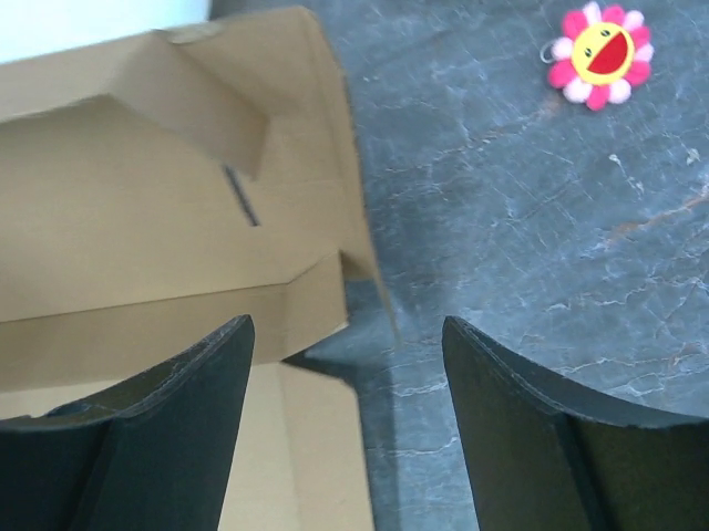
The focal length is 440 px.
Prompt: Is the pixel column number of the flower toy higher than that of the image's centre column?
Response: Yes.

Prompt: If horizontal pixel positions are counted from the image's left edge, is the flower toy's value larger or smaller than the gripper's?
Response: Larger.

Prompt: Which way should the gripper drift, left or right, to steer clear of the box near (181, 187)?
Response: Right.

